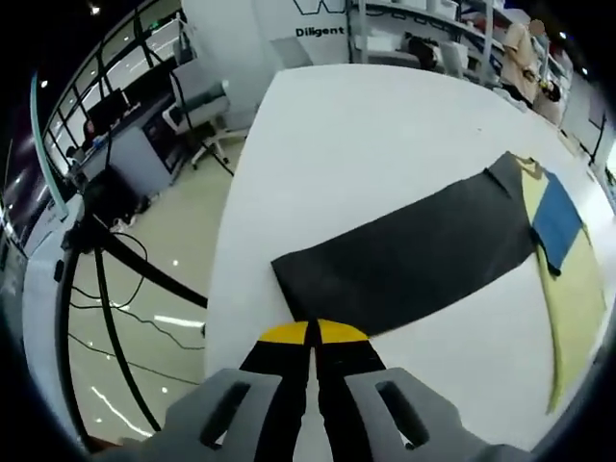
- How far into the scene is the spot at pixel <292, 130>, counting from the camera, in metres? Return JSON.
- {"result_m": 0.308}
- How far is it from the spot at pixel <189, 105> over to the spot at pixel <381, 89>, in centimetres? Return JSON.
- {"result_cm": 166.1}
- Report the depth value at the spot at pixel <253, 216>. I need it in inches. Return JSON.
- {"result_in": 8.4}
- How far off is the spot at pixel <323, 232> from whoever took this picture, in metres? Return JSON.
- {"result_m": 0.193}
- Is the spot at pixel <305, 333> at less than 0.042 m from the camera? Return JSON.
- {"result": false}
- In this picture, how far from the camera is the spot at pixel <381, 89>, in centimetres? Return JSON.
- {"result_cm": 40.7}
